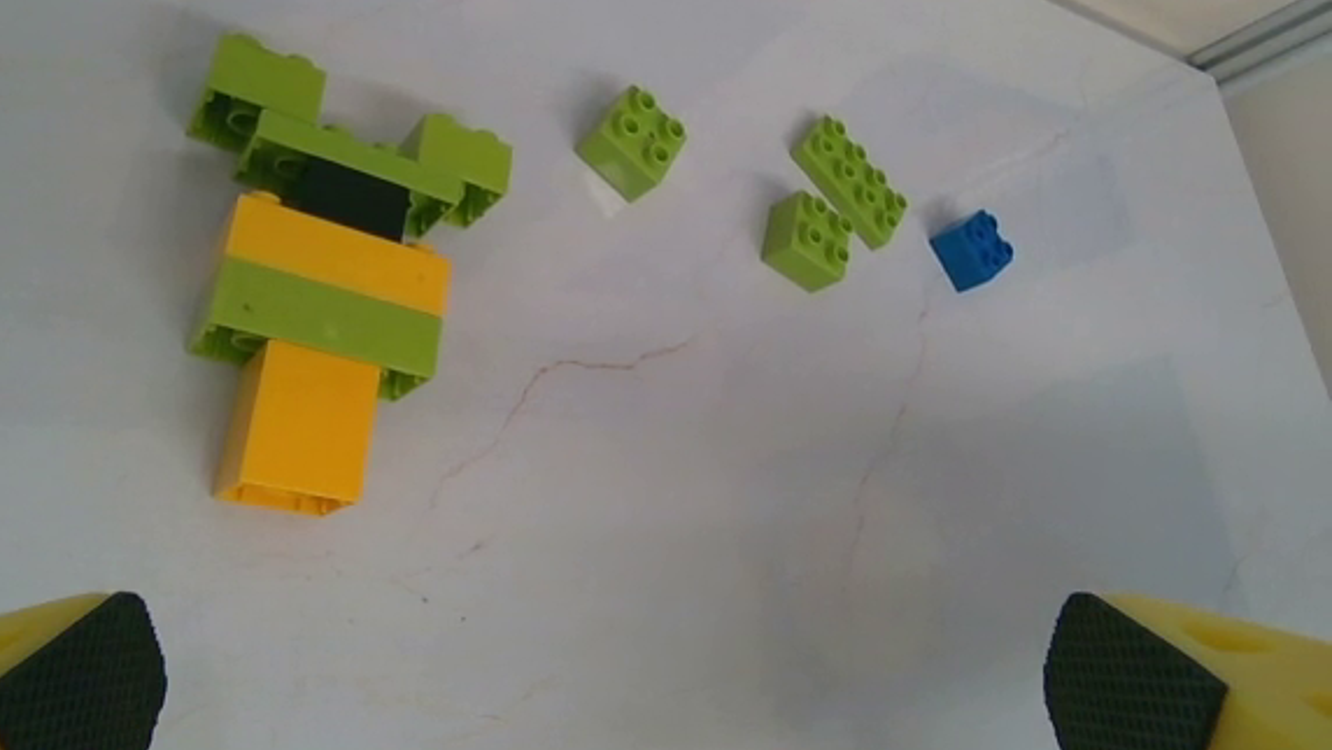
Of the loose lime green bricks and the blue brick, the more distant from the viewpoint is the blue brick.
distance from the blue brick seen at (972, 252) to the half-built carrot seen at (320, 313) is roughly 34.0 cm
The blue brick is approximately 3.4 cm in width.
